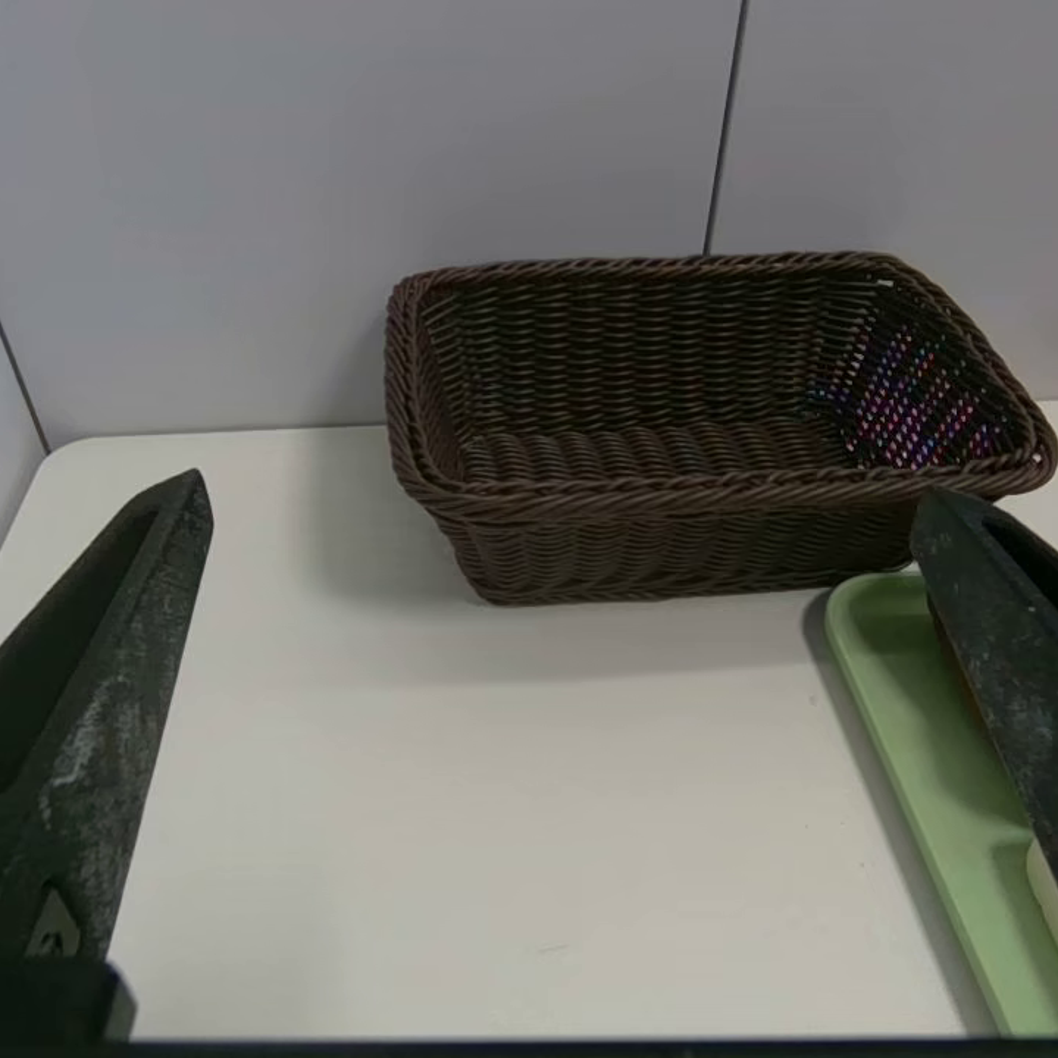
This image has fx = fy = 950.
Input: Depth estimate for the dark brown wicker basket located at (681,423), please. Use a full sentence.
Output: Along the camera's viewing axis, the dark brown wicker basket located at (681,423) is 22.9 inches out.
